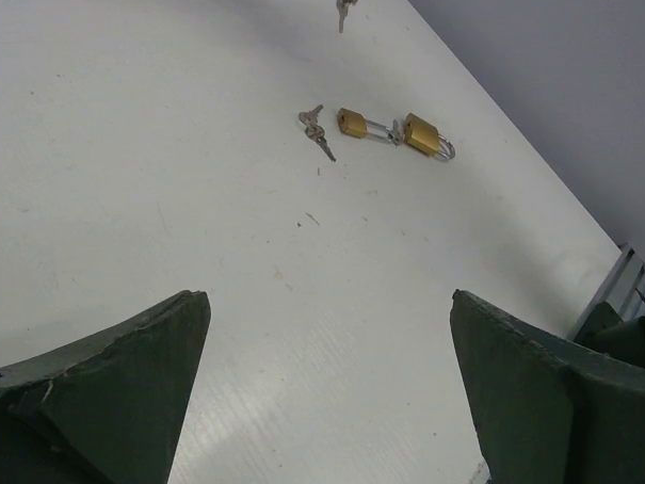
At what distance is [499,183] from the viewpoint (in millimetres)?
546

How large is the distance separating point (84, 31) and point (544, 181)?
0.597 m

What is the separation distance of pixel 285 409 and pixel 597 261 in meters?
0.510

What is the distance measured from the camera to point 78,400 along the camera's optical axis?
2.97 inches

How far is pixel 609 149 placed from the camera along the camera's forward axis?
0.634 metres

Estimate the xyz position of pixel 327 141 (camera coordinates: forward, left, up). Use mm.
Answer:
(419, -5, 100)

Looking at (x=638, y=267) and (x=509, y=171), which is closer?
(x=509, y=171)

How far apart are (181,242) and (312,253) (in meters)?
0.102

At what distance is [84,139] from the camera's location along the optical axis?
29.2 centimetres

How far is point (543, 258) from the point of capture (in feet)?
1.646

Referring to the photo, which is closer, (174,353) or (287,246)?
(174,353)

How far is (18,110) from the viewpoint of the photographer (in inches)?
11.04

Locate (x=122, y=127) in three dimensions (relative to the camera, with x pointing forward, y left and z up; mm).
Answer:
(312, 149, 85)

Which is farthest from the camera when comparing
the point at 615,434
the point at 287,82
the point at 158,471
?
the point at 287,82

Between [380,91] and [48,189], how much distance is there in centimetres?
38.8

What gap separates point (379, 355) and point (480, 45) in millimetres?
618

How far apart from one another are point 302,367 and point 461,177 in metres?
0.333

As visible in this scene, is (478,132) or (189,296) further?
(478,132)

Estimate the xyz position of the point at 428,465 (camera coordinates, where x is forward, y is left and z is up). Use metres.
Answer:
(0.286, -0.074, -0.156)

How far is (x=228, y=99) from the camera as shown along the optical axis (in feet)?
1.255

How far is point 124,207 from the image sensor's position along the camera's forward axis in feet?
0.918

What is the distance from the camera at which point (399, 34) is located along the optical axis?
641 mm

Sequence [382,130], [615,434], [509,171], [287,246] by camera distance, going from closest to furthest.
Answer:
[615,434] → [287,246] → [382,130] → [509,171]
